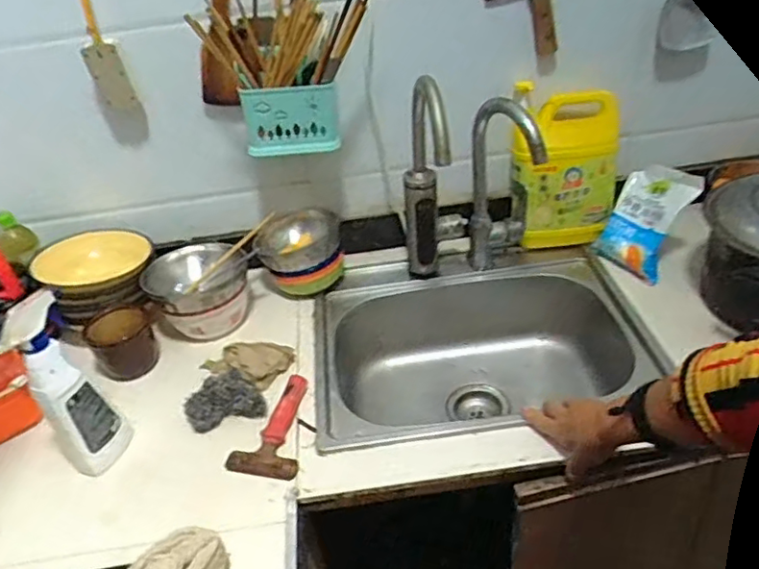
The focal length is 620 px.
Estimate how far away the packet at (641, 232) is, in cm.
105.2
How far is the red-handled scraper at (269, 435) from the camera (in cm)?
86.4
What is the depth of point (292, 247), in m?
1.067
